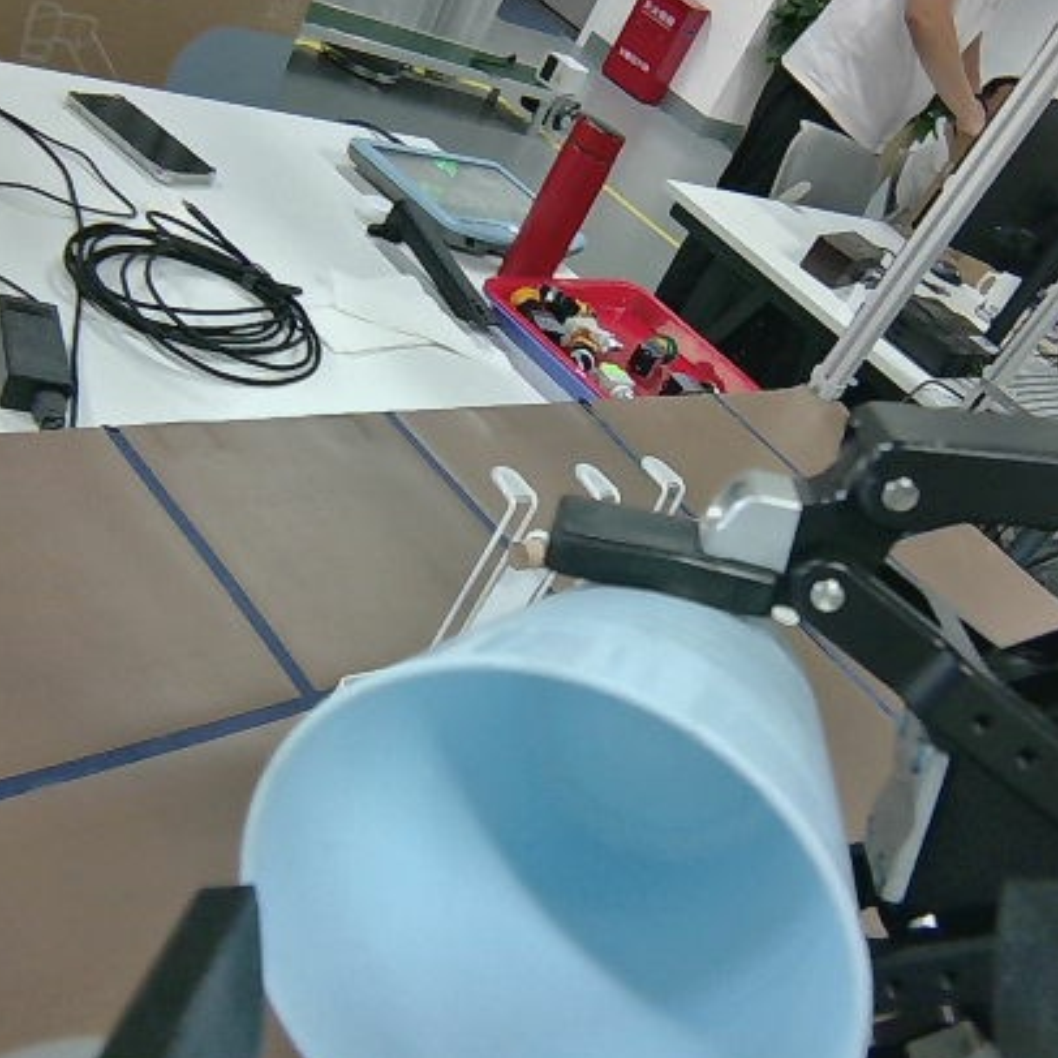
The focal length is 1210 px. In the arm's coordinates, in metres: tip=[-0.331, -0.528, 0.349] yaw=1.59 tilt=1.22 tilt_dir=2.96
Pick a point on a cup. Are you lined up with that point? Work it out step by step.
Cup: at (545, 853)
Where the gripper would land, going straight down: (642, 907)
Offset right in the image ≈ 0.003 m
Offset up in the image ≈ 0.039 m
Image right, in the arm's axes = (cos(yaw), sin(yaw)) = (cos(1.59), sin(1.59)) = (-0.019, 1.000)
Image up, in the arm's axes = (-sin(yaw), cos(yaw)) = (-1.000, -0.019)
Move = offset right × image right + offset up × image up = 0.003 × (-0.019, 1.000) + 0.039 × (-1.000, -0.019) = (-0.039, 0.002) m
New position = tip + move = (-0.331, -0.528) + (-0.039, 0.002) = (-0.370, -0.526) m
Length of the move = √((-0.039)² + 0.002²) = 0.039 m
Lined up (within 0.02 m)? 0.039 ≥ 0.02, so no
